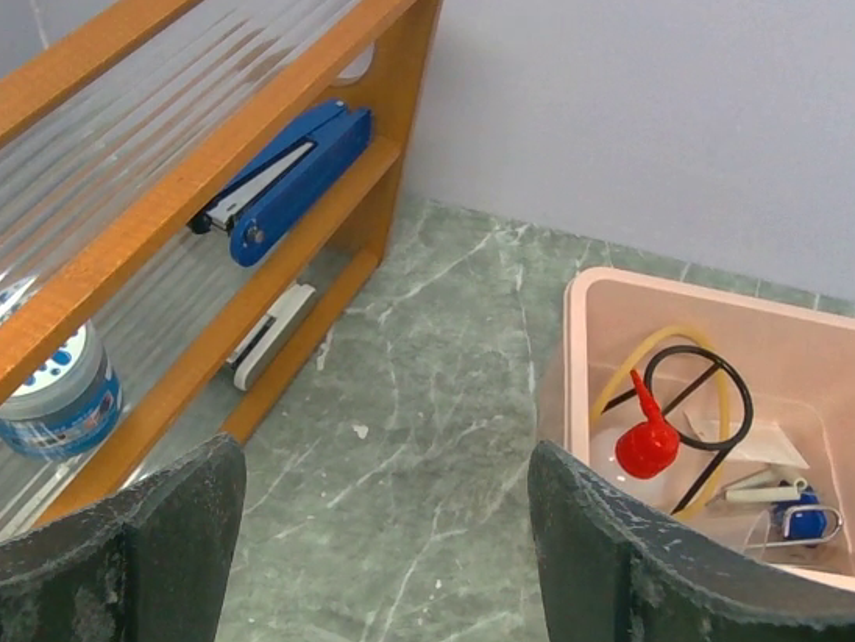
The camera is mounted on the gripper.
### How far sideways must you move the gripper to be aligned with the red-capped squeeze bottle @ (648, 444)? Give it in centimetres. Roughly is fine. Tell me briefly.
Maybe 15 cm to the right.

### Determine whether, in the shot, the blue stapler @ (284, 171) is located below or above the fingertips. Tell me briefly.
In the shot, the blue stapler @ (284, 171) is above the fingertips.

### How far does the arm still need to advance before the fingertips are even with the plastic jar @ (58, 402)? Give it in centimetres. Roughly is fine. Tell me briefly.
10 cm forward.

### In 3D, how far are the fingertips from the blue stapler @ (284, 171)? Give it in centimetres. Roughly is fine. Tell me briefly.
Roughly 32 cm.

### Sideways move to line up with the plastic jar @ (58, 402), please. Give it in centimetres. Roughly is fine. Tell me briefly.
Roughly 16 cm to the left for the plastic jar @ (58, 402).

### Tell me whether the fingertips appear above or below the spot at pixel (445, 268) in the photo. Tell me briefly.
The fingertips appear below the spot at pixel (445, 268) in the photo.

